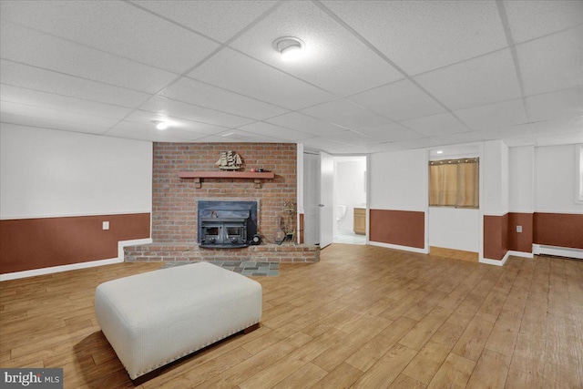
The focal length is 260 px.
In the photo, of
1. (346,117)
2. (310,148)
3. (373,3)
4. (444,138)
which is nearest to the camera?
(373,3)

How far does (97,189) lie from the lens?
4.26m

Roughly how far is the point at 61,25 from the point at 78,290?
311 centimetres

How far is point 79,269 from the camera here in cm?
405

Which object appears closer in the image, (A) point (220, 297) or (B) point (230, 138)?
(A) point (220, 297)

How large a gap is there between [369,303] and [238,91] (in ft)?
8.48

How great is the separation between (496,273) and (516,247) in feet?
5.63

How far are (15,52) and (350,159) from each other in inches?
282

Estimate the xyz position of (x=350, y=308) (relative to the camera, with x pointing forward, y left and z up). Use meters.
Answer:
(2.76, -0.63, -1.21)

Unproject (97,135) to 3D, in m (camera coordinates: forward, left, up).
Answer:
(4.25, 3.19, 0.97)

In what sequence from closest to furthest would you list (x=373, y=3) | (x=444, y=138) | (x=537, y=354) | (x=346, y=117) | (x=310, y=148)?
1. (x=373, y=3)
2. (x=537, y=354)
3. (x=346, y=117)
4. (x=444, y=138)
5. (x=310, y=148)

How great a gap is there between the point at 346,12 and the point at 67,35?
5.22ft

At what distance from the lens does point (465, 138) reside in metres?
4.32

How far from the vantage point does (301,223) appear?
4.89m

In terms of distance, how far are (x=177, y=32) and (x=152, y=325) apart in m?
1.79

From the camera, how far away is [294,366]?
1842mm

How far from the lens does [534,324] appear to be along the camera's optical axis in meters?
2.45

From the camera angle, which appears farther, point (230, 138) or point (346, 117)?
point (230, 138)

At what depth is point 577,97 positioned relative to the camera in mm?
2365

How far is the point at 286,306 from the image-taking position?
279 cm

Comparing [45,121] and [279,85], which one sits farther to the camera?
[45,121]

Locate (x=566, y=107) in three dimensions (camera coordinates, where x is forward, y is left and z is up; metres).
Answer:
(2.66, -2.82, 0.89)

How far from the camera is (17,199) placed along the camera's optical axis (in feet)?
11.9
